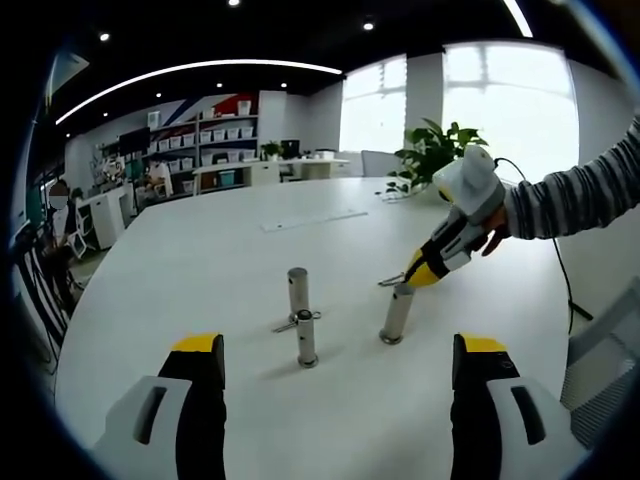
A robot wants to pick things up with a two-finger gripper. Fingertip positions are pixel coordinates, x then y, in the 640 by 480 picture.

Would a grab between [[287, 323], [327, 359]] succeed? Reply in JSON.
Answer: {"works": true}

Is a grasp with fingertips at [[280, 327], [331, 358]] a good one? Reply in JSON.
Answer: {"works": true}

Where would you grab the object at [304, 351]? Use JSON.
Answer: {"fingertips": [[284, 341], [326, 340]]}

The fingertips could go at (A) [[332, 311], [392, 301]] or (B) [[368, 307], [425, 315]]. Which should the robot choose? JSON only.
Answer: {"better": "B", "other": "slips"}

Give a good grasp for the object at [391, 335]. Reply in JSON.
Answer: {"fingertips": [[377, 316], [416, 311]]}

